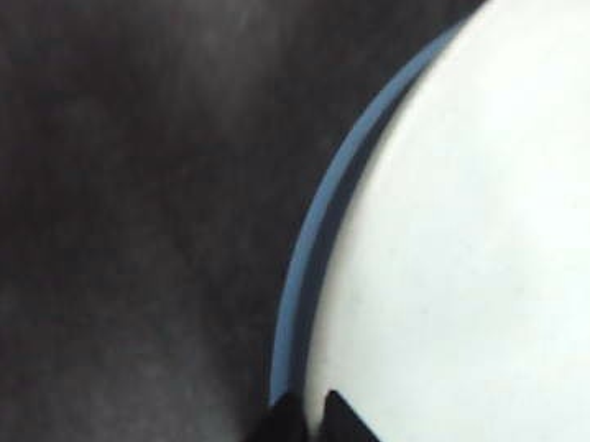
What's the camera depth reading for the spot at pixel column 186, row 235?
16.7 cm

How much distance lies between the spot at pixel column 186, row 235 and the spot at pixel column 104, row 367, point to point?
3.3 cm

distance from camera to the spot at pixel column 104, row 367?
15.9 cm

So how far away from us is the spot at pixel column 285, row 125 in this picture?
17.7 cm

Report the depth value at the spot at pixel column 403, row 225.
13.9 cm

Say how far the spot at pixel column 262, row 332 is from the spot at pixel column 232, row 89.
5.7 cm

